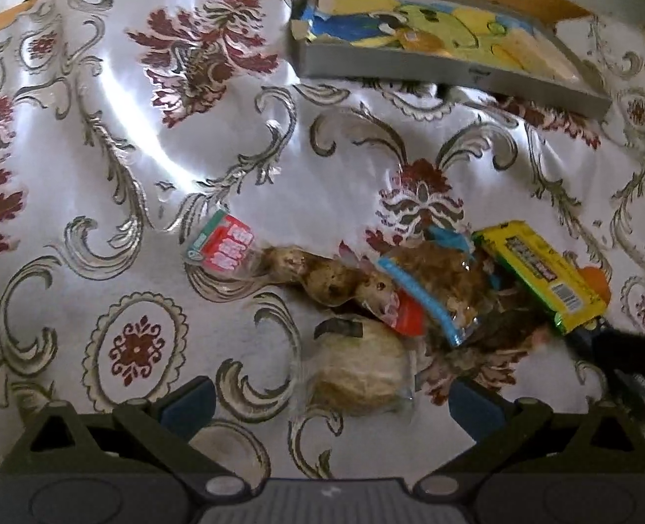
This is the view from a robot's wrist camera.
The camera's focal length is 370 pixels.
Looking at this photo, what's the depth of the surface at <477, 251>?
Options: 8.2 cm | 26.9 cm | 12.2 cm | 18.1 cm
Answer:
26.9 cm
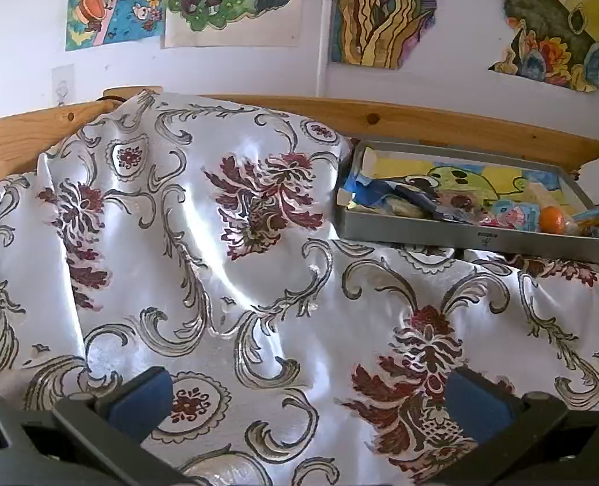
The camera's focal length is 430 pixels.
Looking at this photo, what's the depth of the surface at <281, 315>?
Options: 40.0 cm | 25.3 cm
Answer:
40.0 cm
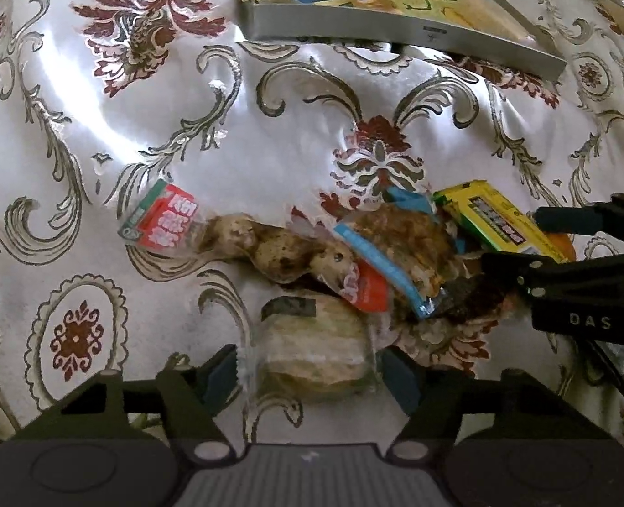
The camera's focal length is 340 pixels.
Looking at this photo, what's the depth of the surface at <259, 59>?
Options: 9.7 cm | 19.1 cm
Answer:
19.1 cm
